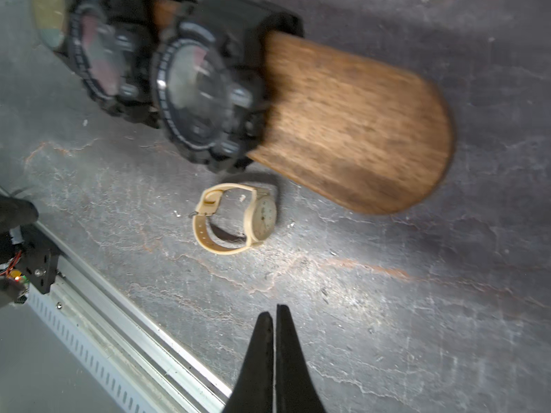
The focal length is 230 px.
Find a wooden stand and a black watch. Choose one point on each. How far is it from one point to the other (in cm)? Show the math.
Wooden stand: pixel (360, 133), depth ≈ 8.5 cm
Black watch: pixel (207, 81), depth ≈ 9.0 cm
Difference in the image plane ≈ 6.0 cm
Depth difference = 9.0 - 8.5 = 0.5 cm
Distance = √(difference in the image plane² + depth difference²) = √(6.0² + 0.5²) = 6.0 cm
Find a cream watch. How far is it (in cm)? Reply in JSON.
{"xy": [260, 212], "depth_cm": 16.9}
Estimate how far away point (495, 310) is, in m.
0.139
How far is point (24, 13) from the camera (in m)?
0.313
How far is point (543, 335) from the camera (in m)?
0.132
